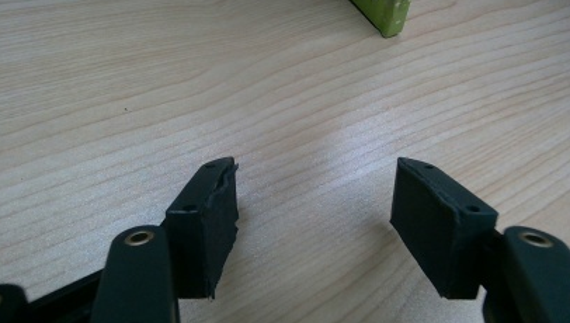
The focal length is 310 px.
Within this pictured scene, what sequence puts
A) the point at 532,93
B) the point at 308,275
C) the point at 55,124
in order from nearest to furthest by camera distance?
the point at 308,275 → the point at 55,124 → the point at 532,93

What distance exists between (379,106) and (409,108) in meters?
0.014

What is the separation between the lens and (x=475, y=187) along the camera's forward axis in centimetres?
12.0

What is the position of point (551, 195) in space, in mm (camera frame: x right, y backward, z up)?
(106, -120, -14)

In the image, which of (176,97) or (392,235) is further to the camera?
(176,97)

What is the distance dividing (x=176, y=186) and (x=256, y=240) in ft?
0.119

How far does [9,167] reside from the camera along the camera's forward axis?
0.366 ft

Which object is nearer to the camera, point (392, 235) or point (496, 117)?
point (392, 235)

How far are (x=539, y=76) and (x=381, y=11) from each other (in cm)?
8.9

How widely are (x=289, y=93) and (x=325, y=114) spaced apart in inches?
0.75

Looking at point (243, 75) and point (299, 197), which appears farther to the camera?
point (243, 75)

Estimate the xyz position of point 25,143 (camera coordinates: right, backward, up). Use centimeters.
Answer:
(-10.0, -11.7, 0.7)

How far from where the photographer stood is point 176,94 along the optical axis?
0.134 metres

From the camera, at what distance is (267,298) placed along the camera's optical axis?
0.310ft

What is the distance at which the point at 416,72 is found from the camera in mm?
152

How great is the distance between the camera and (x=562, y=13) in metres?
0.188

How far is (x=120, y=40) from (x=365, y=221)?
14.3 cm

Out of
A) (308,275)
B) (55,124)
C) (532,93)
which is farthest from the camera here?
(532,93)

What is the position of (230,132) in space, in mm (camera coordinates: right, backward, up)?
(-22, -126, 12)

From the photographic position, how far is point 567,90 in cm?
15.2

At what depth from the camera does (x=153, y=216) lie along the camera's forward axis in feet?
0.346

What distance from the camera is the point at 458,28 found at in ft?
0.568
